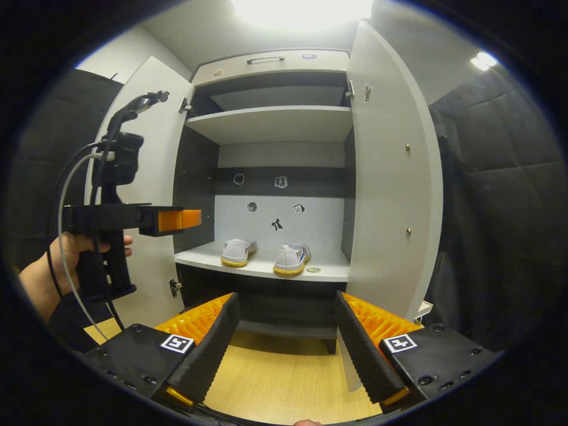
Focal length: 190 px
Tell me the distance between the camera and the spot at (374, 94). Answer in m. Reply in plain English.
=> Measured from the camera, the spot at (374, 94) is 0.222 metres away.
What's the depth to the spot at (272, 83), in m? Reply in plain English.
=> The camera is separated from the spot at (272, 83) by 0.474 metres.
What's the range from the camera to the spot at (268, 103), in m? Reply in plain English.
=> The spot at (268, 103) has a depth from the camera of 0.607 metres.
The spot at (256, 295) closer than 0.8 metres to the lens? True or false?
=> True
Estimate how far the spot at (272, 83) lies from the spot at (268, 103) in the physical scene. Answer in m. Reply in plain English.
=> The real-world distance between the spot at (268, 103) and the spot at (272, 83) is approximately 0.135 metres.
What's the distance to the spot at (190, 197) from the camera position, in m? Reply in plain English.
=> Looking through the camera, the spot at (190, 197) is about 0.548 metres away.
